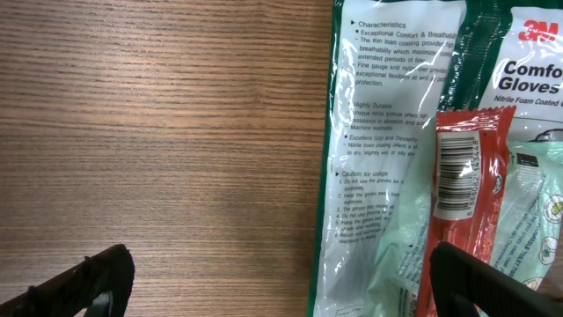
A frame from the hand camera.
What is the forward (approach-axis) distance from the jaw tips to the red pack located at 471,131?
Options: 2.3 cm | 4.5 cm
2.3 cm
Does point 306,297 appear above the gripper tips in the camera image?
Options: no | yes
no
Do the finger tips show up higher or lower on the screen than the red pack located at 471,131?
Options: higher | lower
lower
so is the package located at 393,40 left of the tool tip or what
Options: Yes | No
No
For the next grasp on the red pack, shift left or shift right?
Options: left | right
right
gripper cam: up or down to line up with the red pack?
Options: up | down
up
